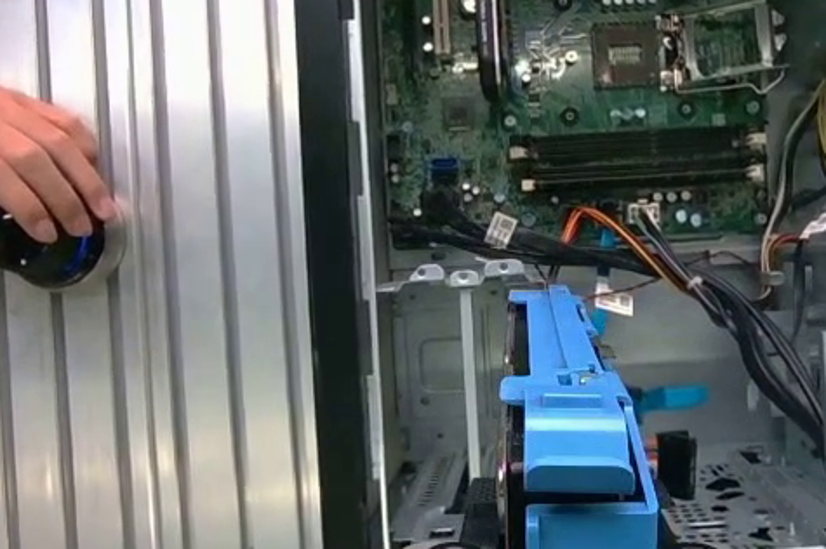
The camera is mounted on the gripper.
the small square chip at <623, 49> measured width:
4 centimeters.
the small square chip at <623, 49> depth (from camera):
44 centimeters.
